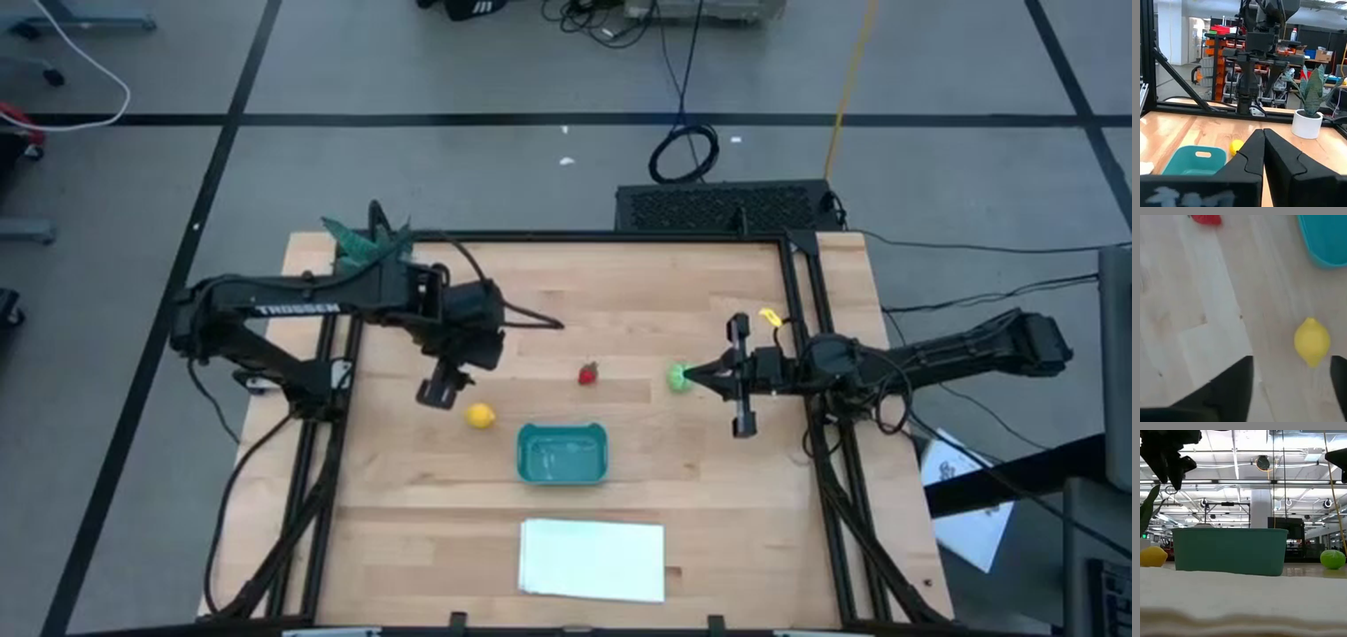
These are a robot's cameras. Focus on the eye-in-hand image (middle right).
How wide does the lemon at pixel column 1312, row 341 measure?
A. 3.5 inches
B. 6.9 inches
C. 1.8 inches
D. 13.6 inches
C. 1.8 inches
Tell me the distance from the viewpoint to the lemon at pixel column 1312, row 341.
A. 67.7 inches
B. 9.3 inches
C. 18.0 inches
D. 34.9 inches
B. 9.3 inches
